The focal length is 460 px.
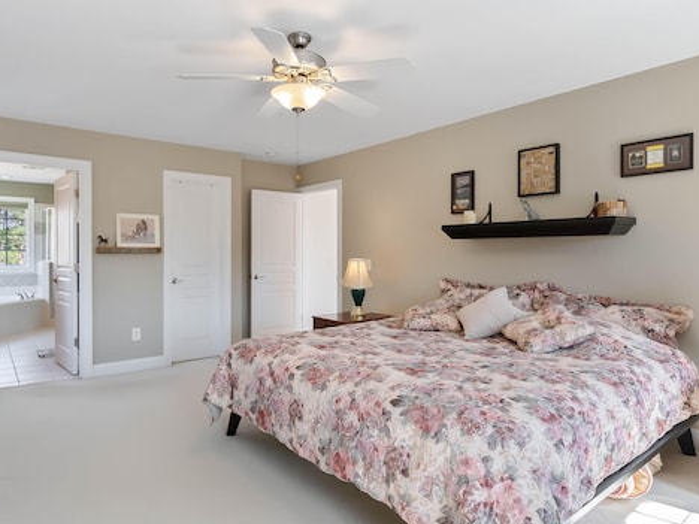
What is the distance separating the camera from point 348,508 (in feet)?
7.32

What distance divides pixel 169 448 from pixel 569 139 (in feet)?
11.3

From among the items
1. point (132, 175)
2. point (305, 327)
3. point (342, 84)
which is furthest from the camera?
point (305, 327)

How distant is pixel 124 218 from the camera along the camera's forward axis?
4455mm

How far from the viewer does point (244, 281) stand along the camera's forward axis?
5.58m

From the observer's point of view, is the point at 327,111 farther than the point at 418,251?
No

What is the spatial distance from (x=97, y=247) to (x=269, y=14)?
121 inches

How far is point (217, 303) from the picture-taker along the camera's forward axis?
5221 millimetres

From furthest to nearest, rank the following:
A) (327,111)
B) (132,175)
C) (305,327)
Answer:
(305,327) → (132,175) → (327,111)

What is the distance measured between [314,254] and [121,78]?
4.20 metres

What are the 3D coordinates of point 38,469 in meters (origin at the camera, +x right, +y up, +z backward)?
(-1.72, -1.15, -2.43)

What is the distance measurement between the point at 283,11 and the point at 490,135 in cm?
231

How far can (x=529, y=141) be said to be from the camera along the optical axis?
12.2 ft

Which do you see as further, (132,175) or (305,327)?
(305,327)

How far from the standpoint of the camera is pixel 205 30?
236 centimetres

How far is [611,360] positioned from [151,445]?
2.65 metres

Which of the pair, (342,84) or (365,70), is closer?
(365,70)

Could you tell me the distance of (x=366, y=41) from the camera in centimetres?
255

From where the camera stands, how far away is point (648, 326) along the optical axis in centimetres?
288

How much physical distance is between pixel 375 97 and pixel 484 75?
2.54 ft

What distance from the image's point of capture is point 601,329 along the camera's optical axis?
273 centimetres

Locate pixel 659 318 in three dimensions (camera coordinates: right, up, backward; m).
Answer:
(1.81, -0.33, -2.89)

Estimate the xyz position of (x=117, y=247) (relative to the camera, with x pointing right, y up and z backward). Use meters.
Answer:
(-2.30, 0.15, -4.39)
